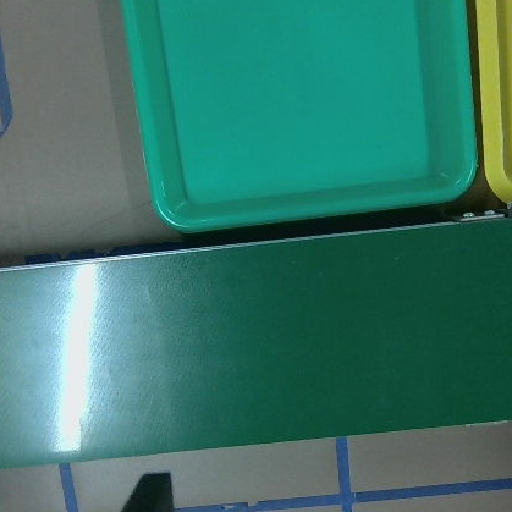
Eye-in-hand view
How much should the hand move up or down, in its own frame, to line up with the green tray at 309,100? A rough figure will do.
up by 0.16 metres
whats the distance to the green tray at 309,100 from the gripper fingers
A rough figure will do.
0.35 metres
